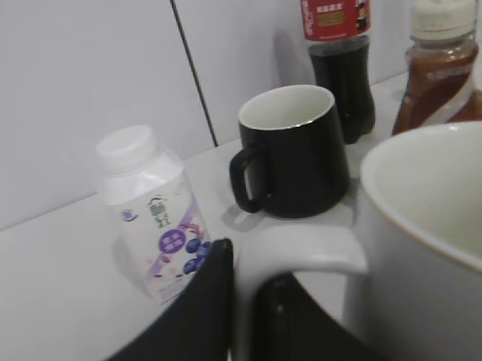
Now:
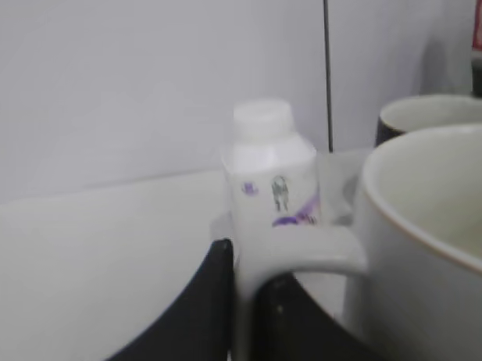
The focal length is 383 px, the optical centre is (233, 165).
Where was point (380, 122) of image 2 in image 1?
[239, 122]
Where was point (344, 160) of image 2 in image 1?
[228, 153]
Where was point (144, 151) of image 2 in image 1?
[28, 188]
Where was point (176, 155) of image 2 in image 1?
[64, 185]
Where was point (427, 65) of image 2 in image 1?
[279, 54]
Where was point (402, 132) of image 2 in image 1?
[256, 129]
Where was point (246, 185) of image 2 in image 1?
[125, 213]
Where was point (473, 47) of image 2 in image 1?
[306, 37]
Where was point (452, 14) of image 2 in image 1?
[289, 6]
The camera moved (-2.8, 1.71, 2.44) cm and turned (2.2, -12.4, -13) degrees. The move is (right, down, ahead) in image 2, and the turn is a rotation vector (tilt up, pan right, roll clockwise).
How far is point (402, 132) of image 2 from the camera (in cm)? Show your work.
In image 1: (256, 129)
Lens distortion: small
With the camera's turn undone = (256, 129) rotated by (-2.2, 12.4, 13) degrees = (347, 159)
Disparity in x = 347 - 402 = -55 px
Pixels from centre = 347 - 233 = 114 px
Depth = (focal length × move right - pixels from centre × move ahead) / disparity = (383 × (-2.8) - 114 × 2.44) / (-55) = (-1072.4 - 278.16) / (-55) = -1350.56 / (-55) = 24.6 cm
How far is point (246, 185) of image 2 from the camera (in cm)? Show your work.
In image 1: (125, 213)
Lens distortion: small
With the camera's turn undone = (125, 213) rotated by (-2.2, 12.4, 13) degrees = (200, 210)
Disparity in x = 200 - 246 = -46 px
Pixels from centre = 200 - 233 = -33 px
Depth = (focal length × move right - pixels from centre × move ahead) / disparity = (383 × (-2.8) - (-33) × 2.44) / (-46) = (-1072.4 - (-80.52)) / (-46) = -991.88 / (-46) = 21.6 cm
